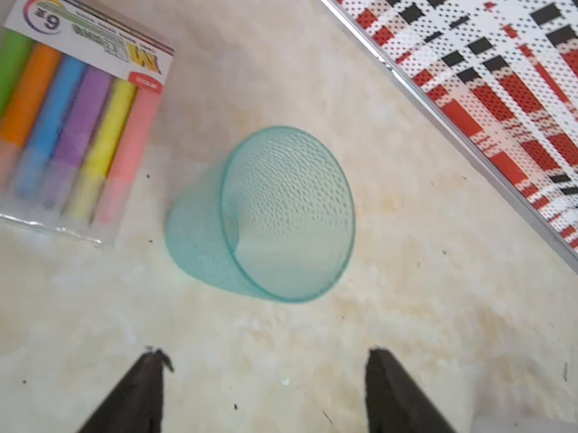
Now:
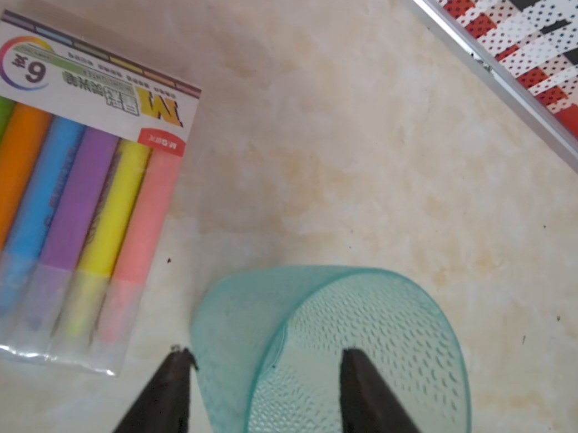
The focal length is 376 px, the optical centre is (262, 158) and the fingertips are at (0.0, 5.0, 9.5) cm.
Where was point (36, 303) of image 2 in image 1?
[50, 189]
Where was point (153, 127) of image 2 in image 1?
[139, 71]
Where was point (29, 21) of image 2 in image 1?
out of view
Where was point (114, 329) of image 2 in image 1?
[108, 215]
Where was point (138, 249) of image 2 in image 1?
[127, 159]
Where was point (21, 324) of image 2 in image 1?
[38, 204]
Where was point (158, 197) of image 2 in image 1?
[142, 122]
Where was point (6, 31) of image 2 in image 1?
out of view
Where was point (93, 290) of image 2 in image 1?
[92, 185]
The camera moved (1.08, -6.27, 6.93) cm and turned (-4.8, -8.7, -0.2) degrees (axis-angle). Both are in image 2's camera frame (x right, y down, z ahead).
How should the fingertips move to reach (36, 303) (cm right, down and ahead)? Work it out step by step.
In image 1: (50, 189)
Lens distortion: small
Corrected for the turn = (50, 189) rotated by (4.8, 8.7, 0.2) degrees = (120, 156)
Disparity in y = 156 - 303 = -147 px
Pixels from centre = 156 - 158 = -2 px
Depth = (focal length * move down - pixels from centre * move ahead) / disparity = (376 * (-6.27) - (-2) * 6.93) / (-147) = (-2357.52 - (-13.86)) / (-147) = -2343.66 / (-147) = 15.9 cm
Right of the camera: about -9.6 cm
Down from the camera: about 5.8 cm
Offset = (right, down, depth) - fingertips = (-9.6, 5.8, 15.9) - (0.0, 5.0, 9.5) = (-9.6, 0.8, 6.4) cm
Between the fingers? no
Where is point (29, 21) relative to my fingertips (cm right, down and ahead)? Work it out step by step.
In image 1: out of view, so can't triangulate
Estimated depth: about 17.8 cm
Right of the camera: about -11.1 cm
Down from the camera: about -6.1 cm
Offset = (right, down, depth) - fingertips = (-11.1, -6.1, 17.8) - (0.0, 5.0, 9.5) = (-11.1, -11.1, 8.3) cm
Between the fingers? no
